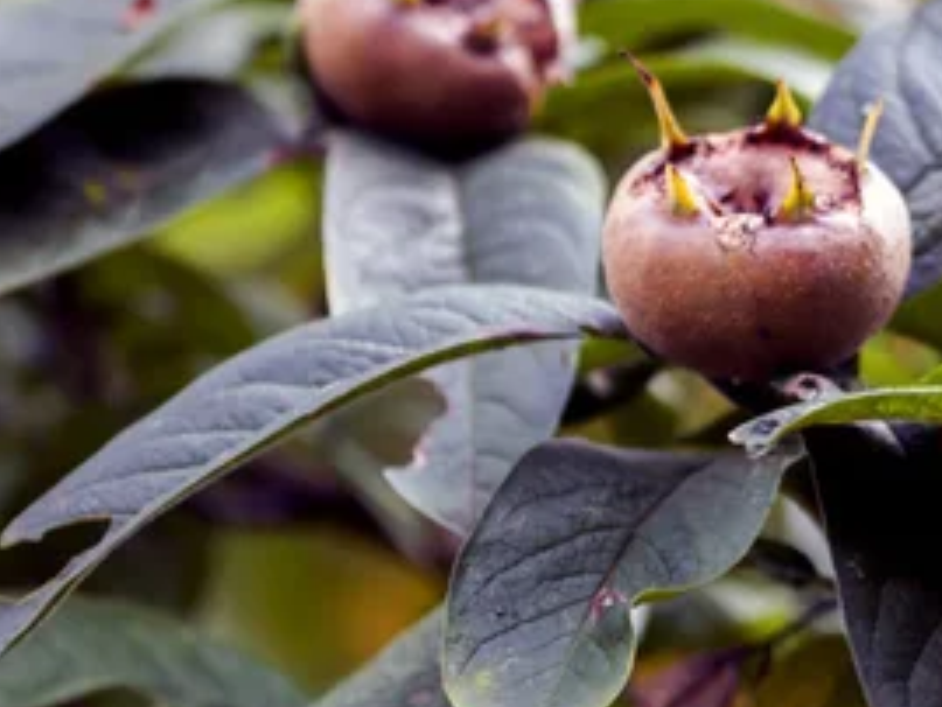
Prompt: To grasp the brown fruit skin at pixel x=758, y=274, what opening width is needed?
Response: 1.3 inches

